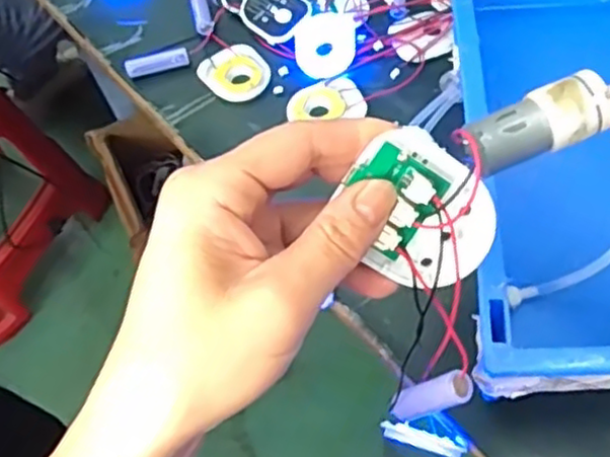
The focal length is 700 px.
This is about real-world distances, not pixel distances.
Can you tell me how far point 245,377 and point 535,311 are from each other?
0.23m

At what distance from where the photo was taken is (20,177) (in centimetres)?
168.1

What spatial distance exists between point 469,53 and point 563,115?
18.9 cm

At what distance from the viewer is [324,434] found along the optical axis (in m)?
1.21

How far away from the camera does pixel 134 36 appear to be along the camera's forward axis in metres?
0.62

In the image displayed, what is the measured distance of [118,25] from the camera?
627 millimetres

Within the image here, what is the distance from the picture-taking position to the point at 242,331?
21.3 cm

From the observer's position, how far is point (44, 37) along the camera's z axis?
3.791ft

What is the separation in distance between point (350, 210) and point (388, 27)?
1.259 ft

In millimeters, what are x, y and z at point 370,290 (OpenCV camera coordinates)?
(25, 22, 262)

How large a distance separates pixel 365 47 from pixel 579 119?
32.1 cm

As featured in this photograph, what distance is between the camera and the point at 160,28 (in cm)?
62.9

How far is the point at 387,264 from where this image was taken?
0.837 feet

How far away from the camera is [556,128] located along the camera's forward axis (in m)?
0.27

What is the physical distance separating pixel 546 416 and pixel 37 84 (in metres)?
1.54

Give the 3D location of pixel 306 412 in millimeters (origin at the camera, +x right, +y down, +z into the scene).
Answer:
(8, 304, 1231)

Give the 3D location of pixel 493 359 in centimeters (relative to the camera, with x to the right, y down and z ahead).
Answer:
(8.8, 6.0, 32.7)
